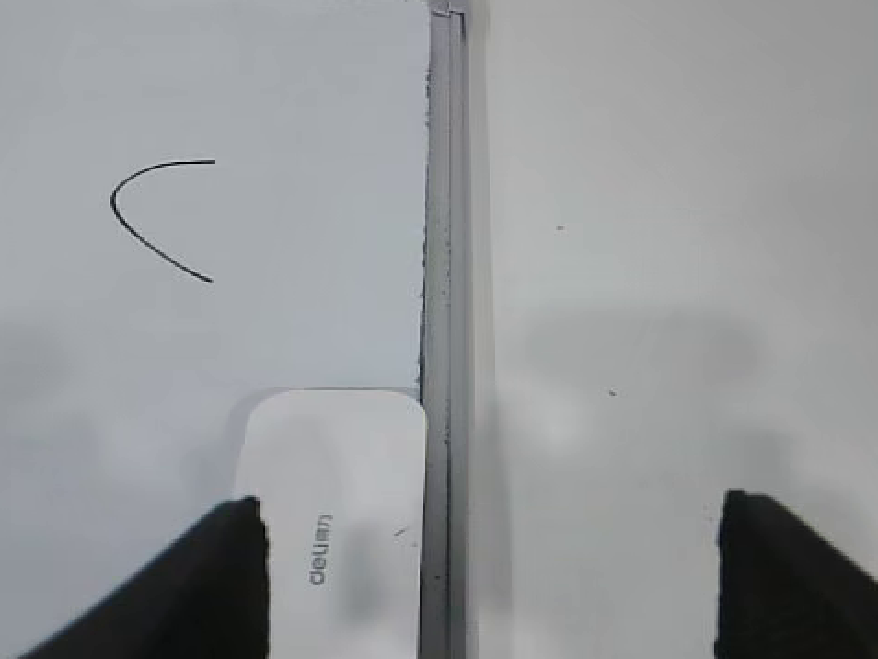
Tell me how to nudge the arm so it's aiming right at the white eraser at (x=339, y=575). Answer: left 0.048 meters and down 0.114 meters
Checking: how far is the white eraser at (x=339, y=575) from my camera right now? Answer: 0.300 meters
